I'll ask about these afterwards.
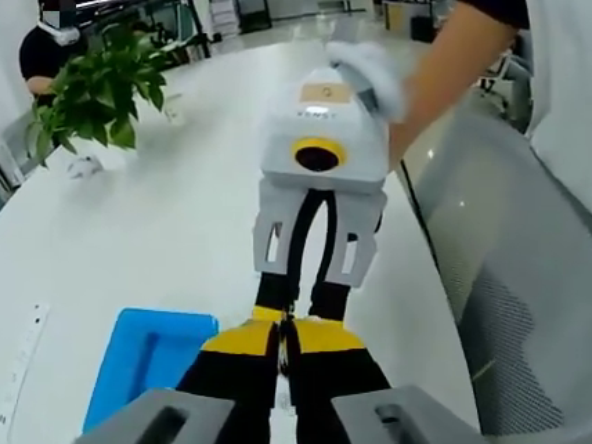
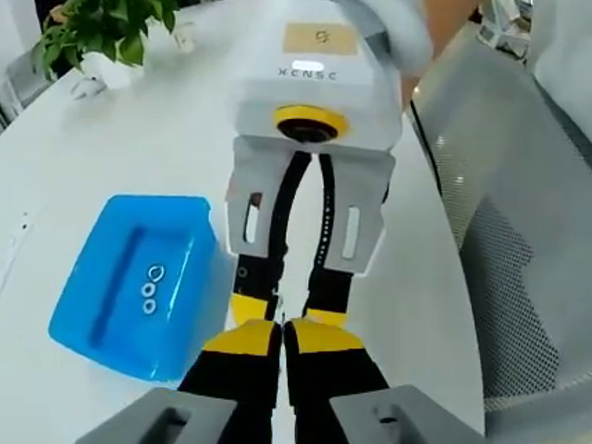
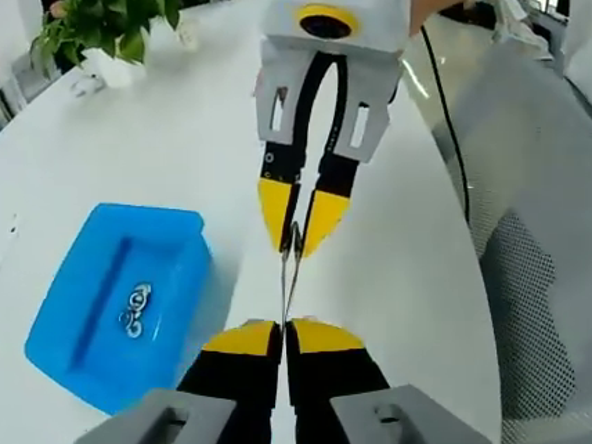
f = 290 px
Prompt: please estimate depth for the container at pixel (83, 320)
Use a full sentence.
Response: The z-distance from the camera to the container at pixel (83, 320) is 20.5 cm.

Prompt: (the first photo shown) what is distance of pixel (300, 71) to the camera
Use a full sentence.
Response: Looking through the camera, pixel (300, 71) is about 95.5 cm away.

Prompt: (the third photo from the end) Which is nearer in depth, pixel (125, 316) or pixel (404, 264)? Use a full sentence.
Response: From the camera's viewpoint, the closer of pixel (125, 316) and pixel (404, 264) is pixel (125, 316).

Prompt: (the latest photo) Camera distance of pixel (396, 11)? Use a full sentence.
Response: The camera sees pixel (396, 11) at a depth of 9.4 cm.

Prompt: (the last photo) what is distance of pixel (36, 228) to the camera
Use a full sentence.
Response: Pixel (36, 228) sits 28.4 cm from the camera.

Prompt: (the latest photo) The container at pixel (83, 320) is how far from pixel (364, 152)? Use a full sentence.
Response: The distance of pixel (364, 152) from the container at pixel (83, 320) is about 27.1 cm.

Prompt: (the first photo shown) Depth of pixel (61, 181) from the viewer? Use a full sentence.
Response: Pixel (61, 181) is at a depth of 64.7 cm.

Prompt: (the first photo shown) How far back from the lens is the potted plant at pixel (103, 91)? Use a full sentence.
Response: Seen from the camera, the potted plant at pixel (103, 91) lies at a depth of 43.1 cm.

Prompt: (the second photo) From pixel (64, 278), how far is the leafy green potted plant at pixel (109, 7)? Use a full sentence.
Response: The distance from pixel (64, 278) to the leafy green potted plant at pixel (109, 7) is 50.4 cm.

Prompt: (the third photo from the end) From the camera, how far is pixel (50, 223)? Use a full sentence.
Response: The distance between the lens and pixel (50, 223) is 50.6 cm.

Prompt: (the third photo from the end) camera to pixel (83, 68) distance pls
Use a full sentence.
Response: Pixel (83, 68) lies at roughly 46.2 cm from the camera.

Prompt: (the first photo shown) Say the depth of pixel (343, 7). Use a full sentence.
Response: From the look of it, pixel (343, 7) is 477.9 cm from the camera.

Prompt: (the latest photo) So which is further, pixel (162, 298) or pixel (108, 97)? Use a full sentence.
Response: Of pixel (162, 298) and pixel (108, 97), the one sitting further away is pixel (108, 97).

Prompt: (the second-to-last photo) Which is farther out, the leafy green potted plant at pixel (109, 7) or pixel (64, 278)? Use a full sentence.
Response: Between the leafy green potted plant at pixel (109, 7) and pixel (64, 278), the object deeper in the scene is the leafy green potted plant at pixel (109, 7).

